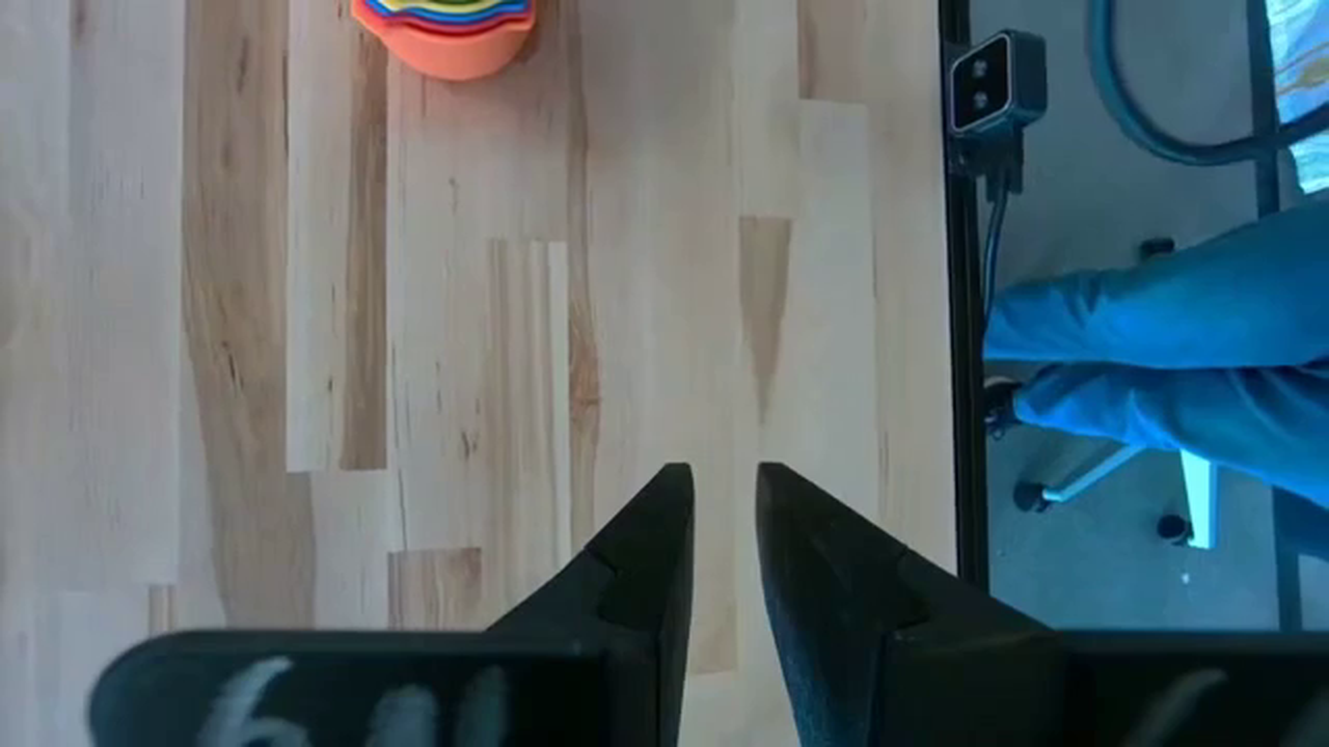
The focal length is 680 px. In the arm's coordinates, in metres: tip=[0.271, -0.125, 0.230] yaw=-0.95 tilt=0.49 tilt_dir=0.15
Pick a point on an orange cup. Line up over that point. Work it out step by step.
Orange cup: pixel (449, 54)
Going straight down, the gripper lands at: (578, 457)
Offset right in the picture ≈ -0.066 m
Offset up in the picture ≈ 0.183 m
Picture right, in the arm's axes = (cos(yaw), sin(yaw)) = (cos(-0.95), sin(-0.95)) = (0.582, -0.813)
Picture up, in the arm's axes = (-sin(yaw), cos(yaw)) = (0.813, 0.582)
Move = offset right × picture right + offset up × picture up = -0.066 × (0.582, -0.813) + 0.183 × (0.813, 0.582) = (0.110, 0.160) m
Goal = tip + move = (0.271, -0.125) + (0.110, 0.160) = (0.381, 0.035) m
Length of the move = √(0.110² + 0.160²) = 0.194 m
Lined up before the move (within 0.02 m)? 0.194 ≥ 0.02, so no
